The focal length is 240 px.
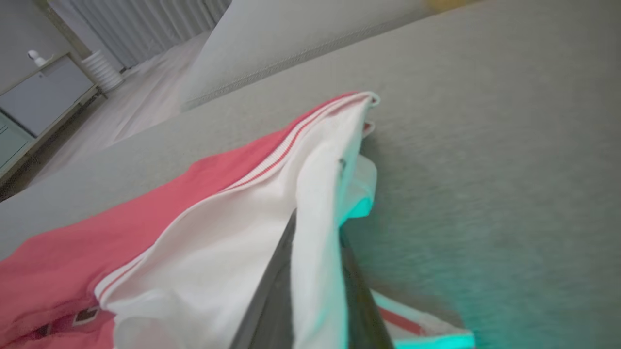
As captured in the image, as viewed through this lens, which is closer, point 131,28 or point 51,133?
point 51,133

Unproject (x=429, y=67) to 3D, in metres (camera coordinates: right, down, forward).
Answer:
(0.094, -0.102, 0.189)

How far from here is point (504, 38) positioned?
0.189 meters

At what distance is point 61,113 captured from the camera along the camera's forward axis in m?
1.890

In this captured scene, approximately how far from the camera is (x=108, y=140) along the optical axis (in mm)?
1525

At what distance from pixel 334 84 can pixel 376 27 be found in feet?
0.991

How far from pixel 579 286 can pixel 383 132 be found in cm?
11.5

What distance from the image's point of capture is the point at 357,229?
0.117 metres

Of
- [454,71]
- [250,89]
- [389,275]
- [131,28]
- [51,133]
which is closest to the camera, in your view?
[389,275]

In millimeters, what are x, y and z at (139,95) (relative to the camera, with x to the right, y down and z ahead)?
(-1456, -846, 2002)

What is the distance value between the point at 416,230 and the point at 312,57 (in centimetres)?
42.8

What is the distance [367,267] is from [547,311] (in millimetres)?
64

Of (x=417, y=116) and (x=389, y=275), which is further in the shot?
(x=417, y=116)

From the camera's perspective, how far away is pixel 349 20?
43.4cm

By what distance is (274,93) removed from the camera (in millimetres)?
247

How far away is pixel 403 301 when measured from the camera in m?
0.094

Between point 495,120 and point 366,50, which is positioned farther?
point 366,50

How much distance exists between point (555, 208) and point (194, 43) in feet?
11.143

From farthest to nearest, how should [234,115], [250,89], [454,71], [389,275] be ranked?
[250,89] > [234,115] > [454,71] > [389,275]

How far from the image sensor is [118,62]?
120.89 inches

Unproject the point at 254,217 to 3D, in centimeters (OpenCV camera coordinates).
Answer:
(-2.9, 1.2, 12.2)

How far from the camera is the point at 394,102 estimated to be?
0.171 m

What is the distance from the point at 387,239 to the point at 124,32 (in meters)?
4.164
